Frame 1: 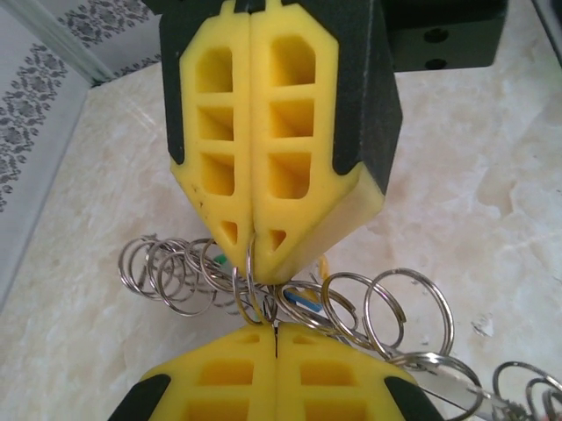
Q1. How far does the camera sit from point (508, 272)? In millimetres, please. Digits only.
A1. 255

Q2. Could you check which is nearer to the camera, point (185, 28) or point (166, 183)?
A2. point (185, 28)

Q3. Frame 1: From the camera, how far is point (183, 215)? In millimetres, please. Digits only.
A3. 423

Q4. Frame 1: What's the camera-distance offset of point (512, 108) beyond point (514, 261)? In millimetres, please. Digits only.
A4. 52

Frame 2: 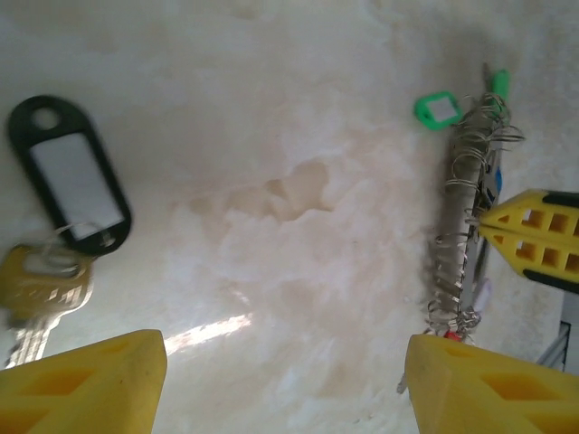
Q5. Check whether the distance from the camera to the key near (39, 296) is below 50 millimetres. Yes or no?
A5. no

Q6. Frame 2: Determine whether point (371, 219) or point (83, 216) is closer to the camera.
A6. point (83, 216)

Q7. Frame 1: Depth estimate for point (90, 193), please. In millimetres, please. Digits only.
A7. 529

